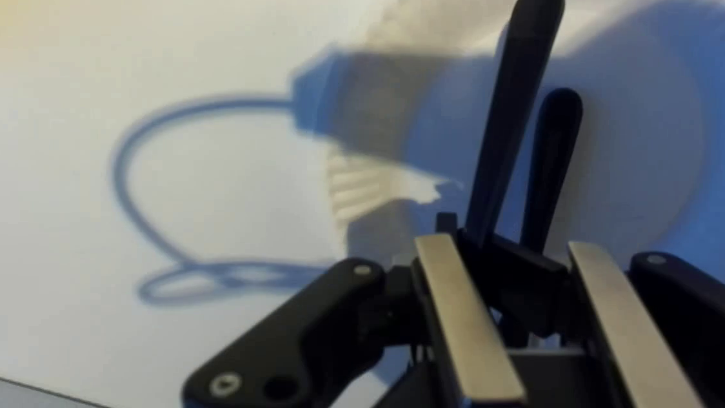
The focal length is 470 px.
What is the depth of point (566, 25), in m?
0.20
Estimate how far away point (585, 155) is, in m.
0.22
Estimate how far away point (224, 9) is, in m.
0.20
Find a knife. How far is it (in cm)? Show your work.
Position in the image: (556, 144)
Edge pixels: (531, 165), (566, 173)
Size in pixels = sqrt((566 - 531)^2 + (173 - 165)^2) = 36 px
Actual size: about 1.6 cm
Distance = focal length * actual size / size in pixels = 470 * 1.6 / 36 = 20.9 cm
